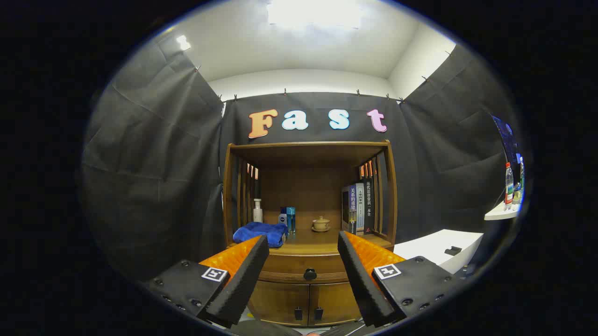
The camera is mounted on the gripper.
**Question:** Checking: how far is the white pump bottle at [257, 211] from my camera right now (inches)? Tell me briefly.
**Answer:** About 26.7 inches from the camera.

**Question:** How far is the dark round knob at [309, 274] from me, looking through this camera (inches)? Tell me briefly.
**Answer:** Approximately 13.8 inches.

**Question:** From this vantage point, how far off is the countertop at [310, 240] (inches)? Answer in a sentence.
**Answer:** That's 22.3 inches.

